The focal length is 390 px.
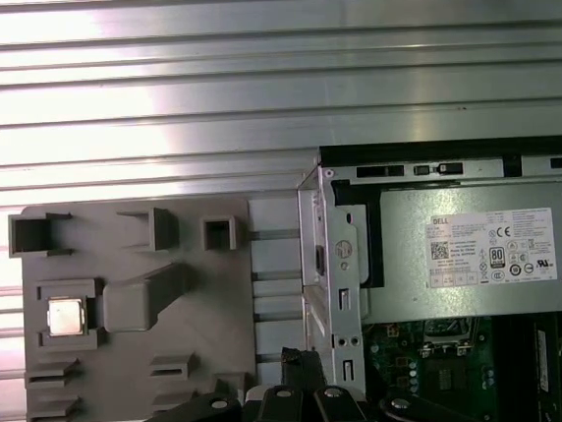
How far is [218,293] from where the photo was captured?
1.225 feet

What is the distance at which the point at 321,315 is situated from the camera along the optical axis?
25.6 cm

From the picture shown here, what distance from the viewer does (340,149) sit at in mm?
216

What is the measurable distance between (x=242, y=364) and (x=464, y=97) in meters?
0.34

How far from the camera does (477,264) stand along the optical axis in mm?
227

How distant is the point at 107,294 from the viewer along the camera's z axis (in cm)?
23.3

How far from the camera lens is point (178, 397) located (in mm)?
356

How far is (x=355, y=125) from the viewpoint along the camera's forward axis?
0.39 metres

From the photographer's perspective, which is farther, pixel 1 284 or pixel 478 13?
pixel 478 13

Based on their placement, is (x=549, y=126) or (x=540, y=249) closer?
(x=540, y=249)

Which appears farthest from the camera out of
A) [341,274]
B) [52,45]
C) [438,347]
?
[52,45]

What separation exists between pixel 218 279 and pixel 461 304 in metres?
0.22

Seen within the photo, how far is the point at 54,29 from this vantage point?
15.24 inches

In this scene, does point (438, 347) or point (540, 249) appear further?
point (438, 347)

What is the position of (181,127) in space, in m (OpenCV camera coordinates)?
(-0.099, -0.083, 0.386)

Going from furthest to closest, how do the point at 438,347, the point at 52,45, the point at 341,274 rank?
the point at 52,45, the point at 438,347, the point at 341,274

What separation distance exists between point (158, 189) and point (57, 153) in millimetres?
107

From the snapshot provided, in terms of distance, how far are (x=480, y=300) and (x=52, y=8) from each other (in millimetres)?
461

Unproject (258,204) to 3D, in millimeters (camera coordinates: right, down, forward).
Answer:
(-22, -7, 384)

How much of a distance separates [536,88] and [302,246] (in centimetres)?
28.9

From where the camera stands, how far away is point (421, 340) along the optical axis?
1.190 ft

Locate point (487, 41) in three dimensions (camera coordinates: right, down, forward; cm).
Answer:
(21.1, -17.3, 39.8)

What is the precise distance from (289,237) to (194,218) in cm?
9.4
